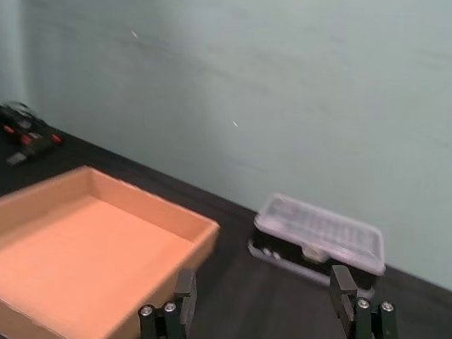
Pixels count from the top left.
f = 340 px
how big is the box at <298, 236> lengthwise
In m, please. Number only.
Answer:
0.155
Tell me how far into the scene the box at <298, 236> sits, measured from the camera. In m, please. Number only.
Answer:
0.394
